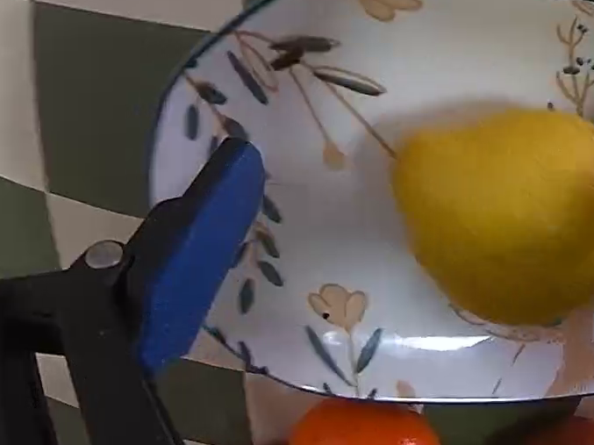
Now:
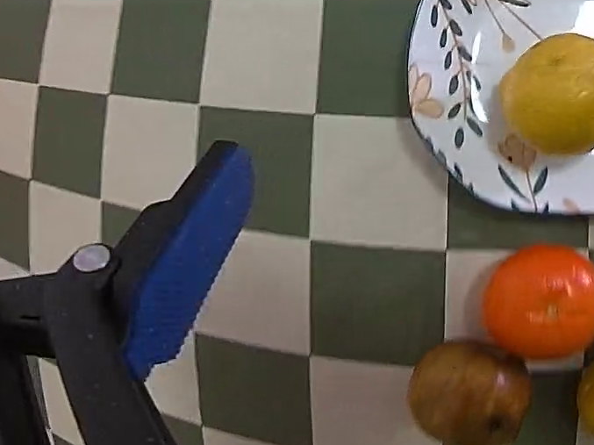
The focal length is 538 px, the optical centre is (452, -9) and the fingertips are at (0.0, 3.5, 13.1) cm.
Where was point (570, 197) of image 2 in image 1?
[408, 381]
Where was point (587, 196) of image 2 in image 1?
[432, 382]
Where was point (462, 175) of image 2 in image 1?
[252, 357]
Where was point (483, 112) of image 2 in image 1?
[284, 258]
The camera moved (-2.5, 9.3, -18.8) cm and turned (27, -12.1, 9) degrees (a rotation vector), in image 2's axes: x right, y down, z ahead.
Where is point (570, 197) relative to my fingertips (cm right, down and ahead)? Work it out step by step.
Same point in image 1: (408, 381)
Lens distortion: too large to triangulate
Depth by eye ≈ 26.6 cm
Right of the camera ≈ 6.3 cm
Down from the camera ≈ 10.9 cm
Offset = (right, down, depth) − fingertips = (6.3, 10.9, 26.6) − (0.0, 3.5, 13.1) = (6.3, 7.4, 13.5) cm
If I closed now, would that point be between the fingertips? no
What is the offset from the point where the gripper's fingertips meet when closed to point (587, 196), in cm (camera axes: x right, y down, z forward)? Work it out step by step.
Same point in image 1: (432, 382)
Lens distortion: too large to triangulate
Depth by eye ≈ 26.5 cm
Right of the camera ≈ 7.2 cm
Down from the camera ≈ 10.8 cm
Offset = (right, down, depth) − fingertips = (7.2, 10.8, 26.5) − (0.0, 3.5, 13.1) = (7.2, 7.3, 13.4) cm
If I closed now, would that point be between the fingertips? no
